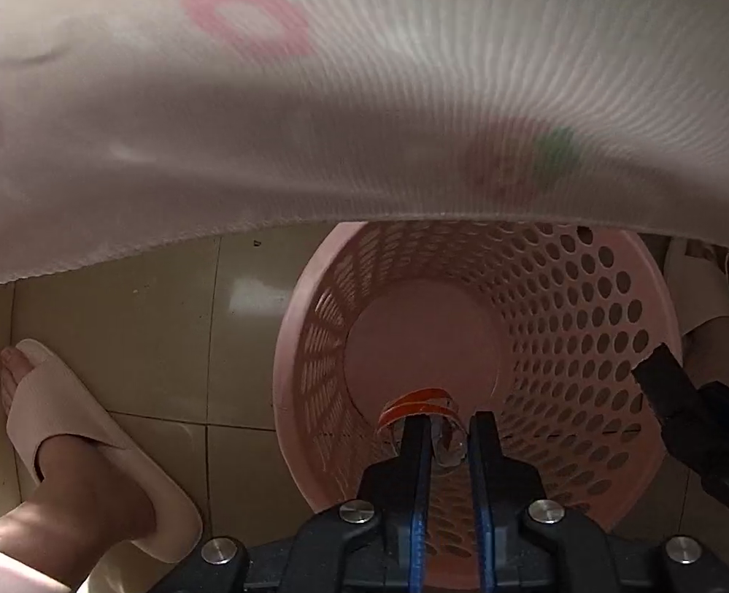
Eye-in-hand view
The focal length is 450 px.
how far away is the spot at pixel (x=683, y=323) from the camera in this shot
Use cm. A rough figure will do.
Approximately 42 cm.
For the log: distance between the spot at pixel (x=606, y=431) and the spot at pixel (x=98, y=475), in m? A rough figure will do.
Best guess: 0.41 m.
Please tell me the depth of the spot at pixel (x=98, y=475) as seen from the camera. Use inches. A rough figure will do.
13 in or so.
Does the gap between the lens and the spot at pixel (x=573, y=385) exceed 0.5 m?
no
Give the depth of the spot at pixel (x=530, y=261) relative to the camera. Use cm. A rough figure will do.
Around 33 cm.
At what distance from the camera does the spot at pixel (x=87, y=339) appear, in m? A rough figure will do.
Maybe 0.40 m.
